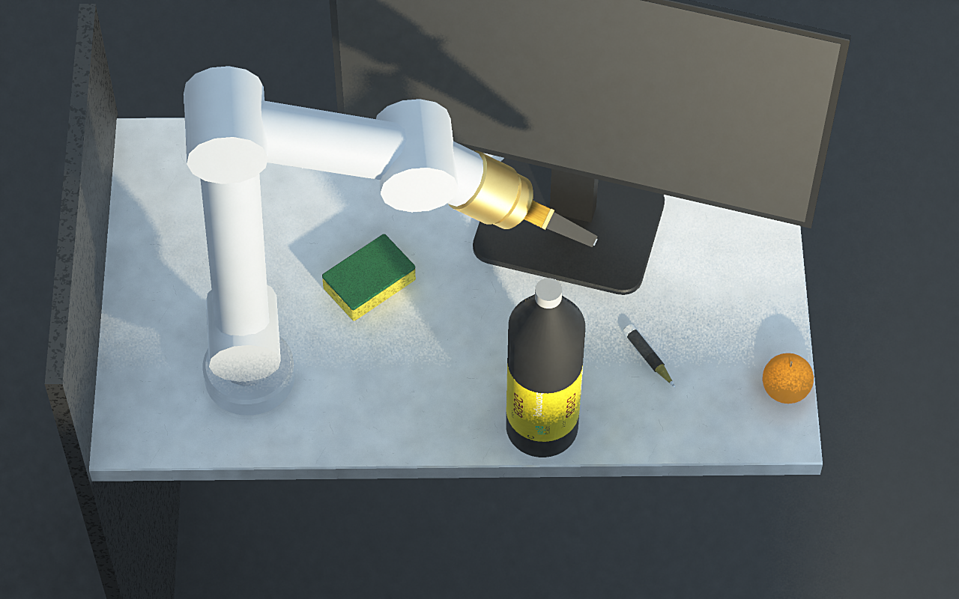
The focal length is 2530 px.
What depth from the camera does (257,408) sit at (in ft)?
10.028

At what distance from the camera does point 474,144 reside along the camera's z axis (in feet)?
10.234

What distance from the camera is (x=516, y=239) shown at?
10.486 feet

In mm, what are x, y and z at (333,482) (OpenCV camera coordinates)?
(-232, 292, 4025)

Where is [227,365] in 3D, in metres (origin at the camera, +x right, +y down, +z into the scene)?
(-0.297, 0.078, 2.982)

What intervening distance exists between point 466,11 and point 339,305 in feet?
1.478

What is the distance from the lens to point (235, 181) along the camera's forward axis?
266.4 centimetres

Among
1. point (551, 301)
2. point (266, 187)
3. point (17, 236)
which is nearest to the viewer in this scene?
point (551, 301)

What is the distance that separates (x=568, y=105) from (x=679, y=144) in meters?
0.140

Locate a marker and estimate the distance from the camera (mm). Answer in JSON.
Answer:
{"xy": [646, 352], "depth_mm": 3104}

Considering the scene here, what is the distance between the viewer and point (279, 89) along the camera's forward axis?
4.435 metres

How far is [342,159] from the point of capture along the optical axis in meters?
2.691

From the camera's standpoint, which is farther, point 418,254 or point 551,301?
point 418,254

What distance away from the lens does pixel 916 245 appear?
426.5 cm

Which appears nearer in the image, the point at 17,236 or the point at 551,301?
the point at 551,301

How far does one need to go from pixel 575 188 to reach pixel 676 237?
0.154 meters

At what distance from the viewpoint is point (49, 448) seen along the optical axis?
405.6 cm

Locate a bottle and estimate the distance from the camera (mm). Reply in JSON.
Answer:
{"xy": [545, 371], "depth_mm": 2869}

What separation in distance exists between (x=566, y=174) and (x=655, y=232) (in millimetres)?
150
